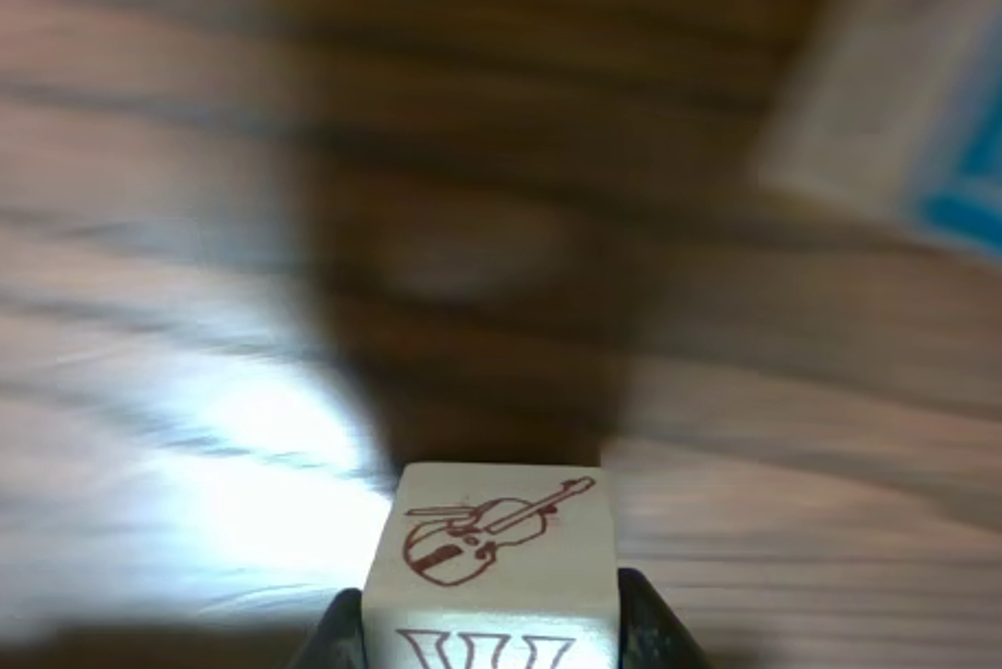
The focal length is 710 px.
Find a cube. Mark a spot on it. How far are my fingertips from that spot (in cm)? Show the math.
Where the fingertips would meet: at (470, 646), depth ≈ 9.5 cm
Cube: at (490, 599), depth ≈ 8.6 cm
Forward = object depth - fingertip depth = 8.6 - 9.5 = -0.9 cm
Right of the fingertips ≈ 0.2 cm
Down from the fingertips ≈ -0.9 cm
Distance = √(forward² + right² + down²) = √((-0.9)² + 0.2² + (-0.9)²) = 1.3 cm
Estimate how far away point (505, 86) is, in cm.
9.0
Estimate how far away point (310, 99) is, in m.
0.089
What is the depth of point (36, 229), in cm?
9.3
